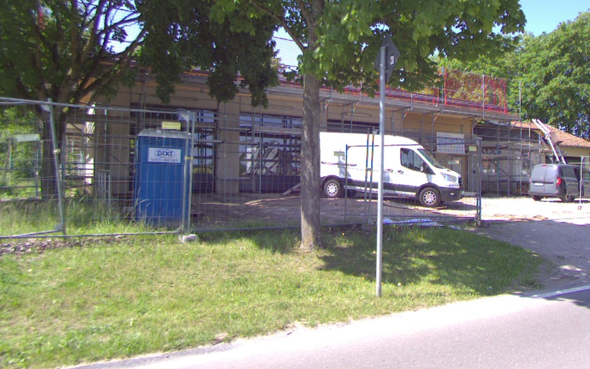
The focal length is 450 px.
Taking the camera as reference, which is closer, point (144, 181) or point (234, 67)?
point (234, 67)

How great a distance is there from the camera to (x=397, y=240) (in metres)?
7.82

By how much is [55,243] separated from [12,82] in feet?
22.6

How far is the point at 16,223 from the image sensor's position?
7436 millimetres

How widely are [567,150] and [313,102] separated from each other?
106 ft

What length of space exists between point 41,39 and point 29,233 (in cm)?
712

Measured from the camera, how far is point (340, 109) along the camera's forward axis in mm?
21507

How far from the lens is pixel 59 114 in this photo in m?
11.8

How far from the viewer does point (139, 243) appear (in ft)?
21.8

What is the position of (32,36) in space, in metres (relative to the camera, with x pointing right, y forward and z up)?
(-5.98, 10.69, 3.26)

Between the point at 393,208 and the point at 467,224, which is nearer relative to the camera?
the point at 467,224

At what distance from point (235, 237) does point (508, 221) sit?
23.5ft

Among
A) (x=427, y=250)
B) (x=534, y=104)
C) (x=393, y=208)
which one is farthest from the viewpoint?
(x=534, y=104)

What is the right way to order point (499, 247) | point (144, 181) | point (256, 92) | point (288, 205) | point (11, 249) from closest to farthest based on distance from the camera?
point (11, 249) < point (499, 247) < point (144, 181) < point (256, 92) < point (288, 205)

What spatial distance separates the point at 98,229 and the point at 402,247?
188 inches

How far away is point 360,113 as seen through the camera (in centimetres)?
2297

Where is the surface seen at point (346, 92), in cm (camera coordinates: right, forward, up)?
(232, 1978, 396)

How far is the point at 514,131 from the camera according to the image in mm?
29232

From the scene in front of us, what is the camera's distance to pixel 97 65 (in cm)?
1482

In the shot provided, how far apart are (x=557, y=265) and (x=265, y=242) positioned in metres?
4.67

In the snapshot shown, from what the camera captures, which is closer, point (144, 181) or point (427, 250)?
point (427, 250)

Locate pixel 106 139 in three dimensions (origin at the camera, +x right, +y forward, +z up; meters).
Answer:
(-7.22, 17.95, 1.70)

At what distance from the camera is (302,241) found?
273 inches
